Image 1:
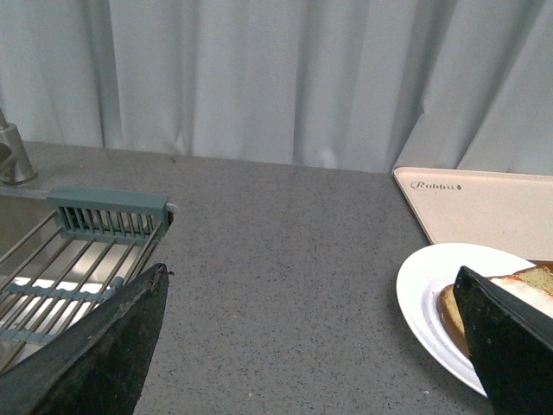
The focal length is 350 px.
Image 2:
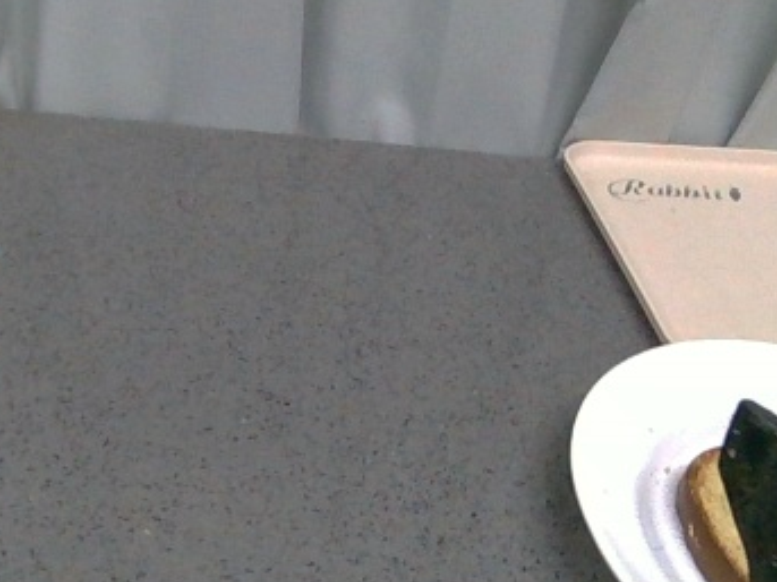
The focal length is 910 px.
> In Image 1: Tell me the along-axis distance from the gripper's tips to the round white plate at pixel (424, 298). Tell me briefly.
Around 0.218 metres forward.
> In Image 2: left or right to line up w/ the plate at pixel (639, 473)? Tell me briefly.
Easy: right.
